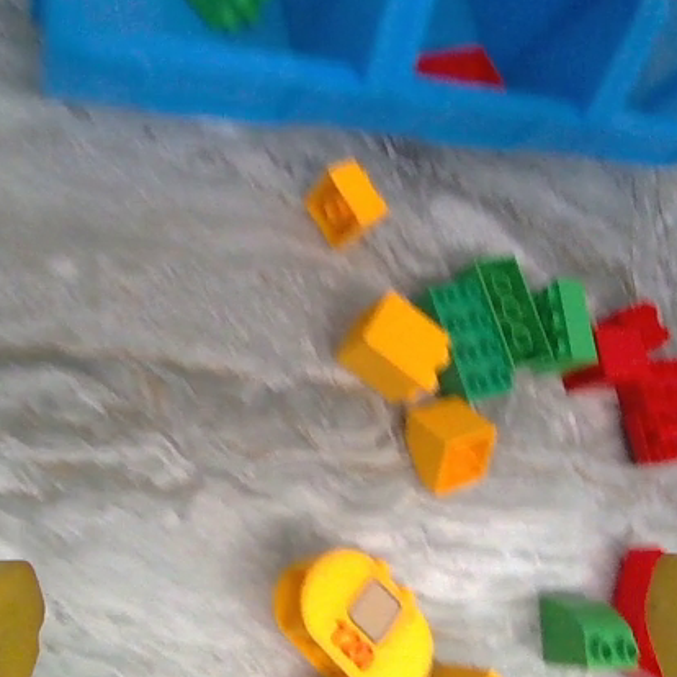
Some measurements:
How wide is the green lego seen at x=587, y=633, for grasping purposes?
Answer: I'd say 4.1 cm.
